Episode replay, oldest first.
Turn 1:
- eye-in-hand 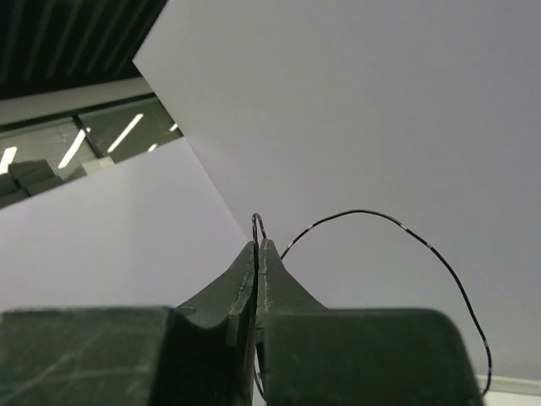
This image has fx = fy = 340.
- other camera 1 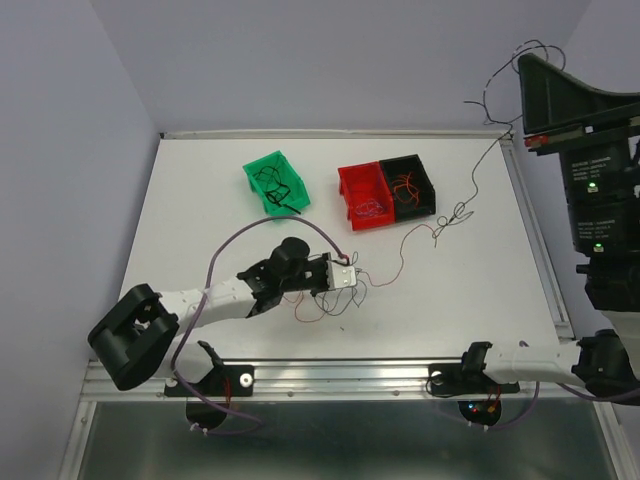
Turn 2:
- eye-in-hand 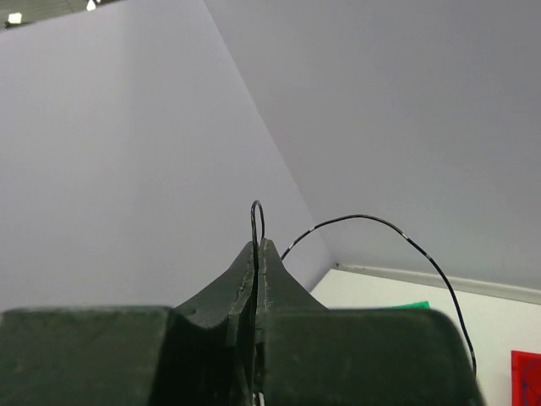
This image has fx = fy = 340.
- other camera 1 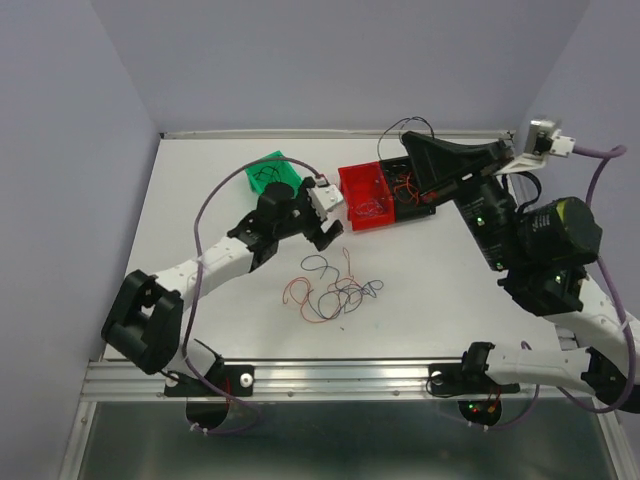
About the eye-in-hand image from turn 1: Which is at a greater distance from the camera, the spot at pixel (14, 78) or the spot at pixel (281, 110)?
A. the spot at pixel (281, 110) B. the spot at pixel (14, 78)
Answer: B
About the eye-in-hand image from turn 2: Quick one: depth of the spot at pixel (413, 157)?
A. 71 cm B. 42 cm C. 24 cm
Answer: A
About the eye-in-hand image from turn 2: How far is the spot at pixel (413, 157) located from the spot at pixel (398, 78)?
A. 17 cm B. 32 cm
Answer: A
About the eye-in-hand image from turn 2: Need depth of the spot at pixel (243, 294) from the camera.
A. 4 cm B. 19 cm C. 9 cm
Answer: C
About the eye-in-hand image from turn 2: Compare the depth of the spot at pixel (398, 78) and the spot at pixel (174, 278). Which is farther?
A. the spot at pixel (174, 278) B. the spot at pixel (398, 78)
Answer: A
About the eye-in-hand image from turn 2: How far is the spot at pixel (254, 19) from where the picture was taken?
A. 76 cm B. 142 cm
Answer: A
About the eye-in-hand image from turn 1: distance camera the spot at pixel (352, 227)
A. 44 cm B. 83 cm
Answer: B
